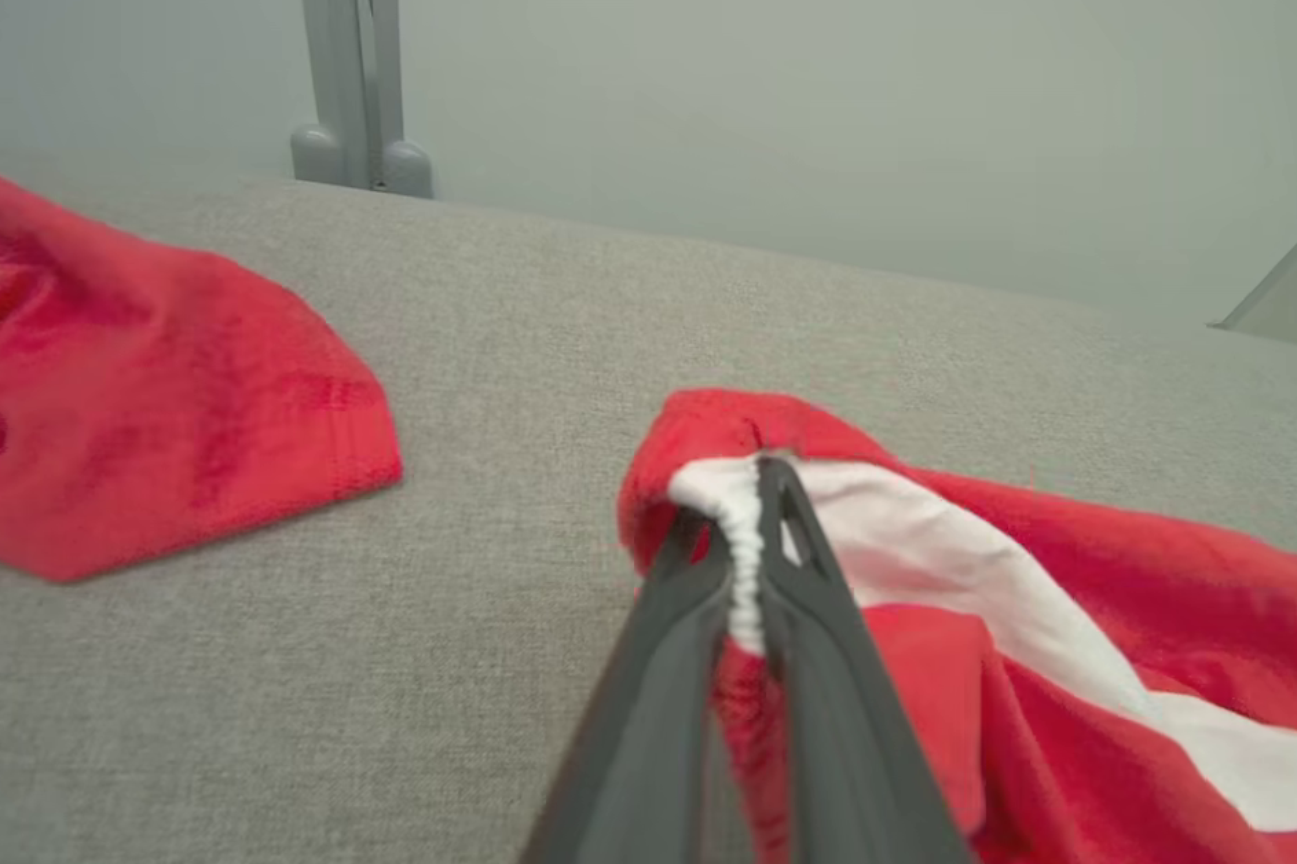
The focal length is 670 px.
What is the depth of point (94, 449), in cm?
14.9
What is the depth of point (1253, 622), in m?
0.199
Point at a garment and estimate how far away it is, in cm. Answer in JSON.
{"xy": [1195, 698], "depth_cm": 19.8}
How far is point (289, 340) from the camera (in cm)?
19.1
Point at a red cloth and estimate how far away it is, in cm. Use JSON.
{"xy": [168, 406], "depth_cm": 15.8}
